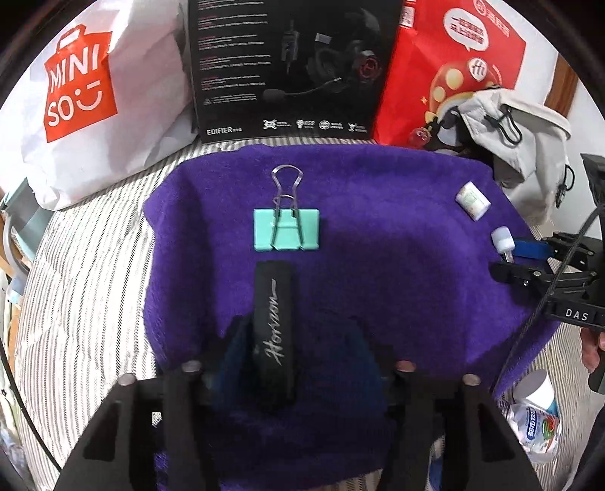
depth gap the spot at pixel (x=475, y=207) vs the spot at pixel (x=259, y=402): 82 mm
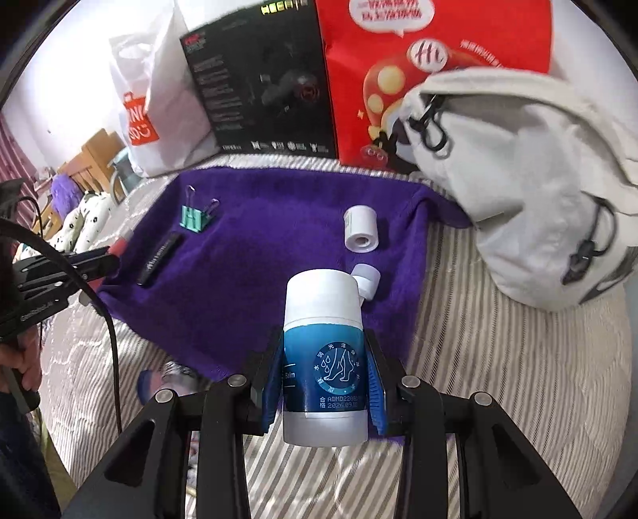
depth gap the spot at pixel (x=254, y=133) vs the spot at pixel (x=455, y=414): 248 mm
